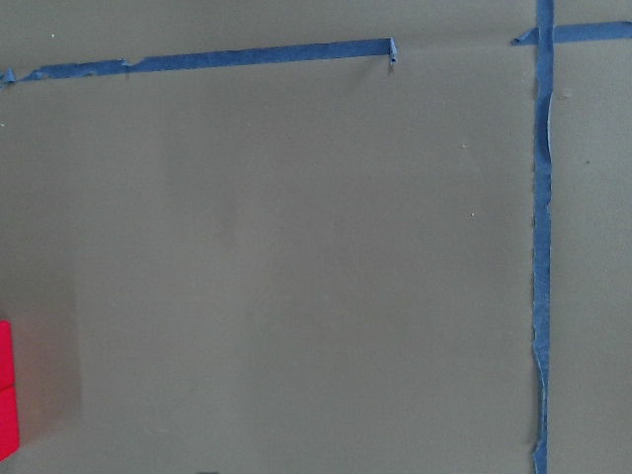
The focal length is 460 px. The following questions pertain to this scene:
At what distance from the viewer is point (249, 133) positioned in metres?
0.304

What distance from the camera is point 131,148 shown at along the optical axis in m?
0.317

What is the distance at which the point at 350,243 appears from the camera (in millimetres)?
298

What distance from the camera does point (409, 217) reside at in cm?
29.1

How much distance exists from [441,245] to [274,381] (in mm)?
145

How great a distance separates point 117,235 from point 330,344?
0.168 metres

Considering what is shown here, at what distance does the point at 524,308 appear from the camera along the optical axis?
0.283 m

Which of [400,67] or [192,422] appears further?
[192,422]

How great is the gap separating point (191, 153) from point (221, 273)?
84 millimetres

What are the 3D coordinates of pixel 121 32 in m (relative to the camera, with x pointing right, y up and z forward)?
(-0.134, 0.140, 0.313)

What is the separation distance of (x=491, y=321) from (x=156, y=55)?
0.282 metres

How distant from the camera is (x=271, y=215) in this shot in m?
0.305

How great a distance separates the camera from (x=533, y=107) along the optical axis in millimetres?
276

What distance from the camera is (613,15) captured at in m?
0.266

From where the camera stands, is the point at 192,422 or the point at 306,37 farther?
the point at 192,422

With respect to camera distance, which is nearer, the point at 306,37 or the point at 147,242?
the point at 306,37

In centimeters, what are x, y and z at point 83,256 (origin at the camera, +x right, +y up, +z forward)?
(-16.8, -1.5, 32.7)

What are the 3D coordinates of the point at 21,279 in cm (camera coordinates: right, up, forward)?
(-21.8, -3.3, 33.6)

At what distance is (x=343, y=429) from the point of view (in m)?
0.305

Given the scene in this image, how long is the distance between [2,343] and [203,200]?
0.186 meters

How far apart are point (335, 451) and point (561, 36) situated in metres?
0.298
